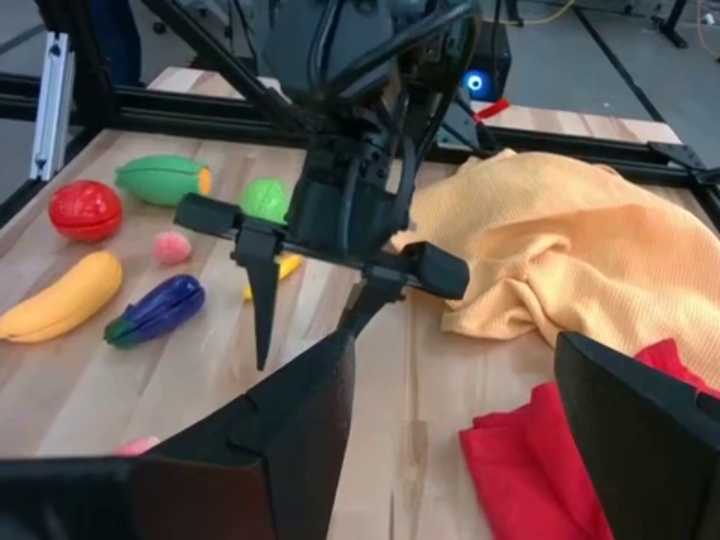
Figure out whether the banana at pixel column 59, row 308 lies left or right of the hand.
left

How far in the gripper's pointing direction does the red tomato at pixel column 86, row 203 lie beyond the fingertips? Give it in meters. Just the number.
0.302

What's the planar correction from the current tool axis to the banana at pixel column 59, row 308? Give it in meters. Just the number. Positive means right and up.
(-0.269, -0.094)

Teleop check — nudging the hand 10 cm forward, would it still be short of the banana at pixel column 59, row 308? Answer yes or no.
Yes

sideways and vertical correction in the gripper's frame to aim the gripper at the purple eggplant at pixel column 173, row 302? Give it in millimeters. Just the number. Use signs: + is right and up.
(-194, -96)

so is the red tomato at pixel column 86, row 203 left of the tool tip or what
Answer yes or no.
Yes

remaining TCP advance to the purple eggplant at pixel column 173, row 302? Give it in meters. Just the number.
0.230

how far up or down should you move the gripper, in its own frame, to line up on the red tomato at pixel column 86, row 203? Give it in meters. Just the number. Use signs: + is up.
-0.038

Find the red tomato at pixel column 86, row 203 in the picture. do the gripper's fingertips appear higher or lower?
Lower

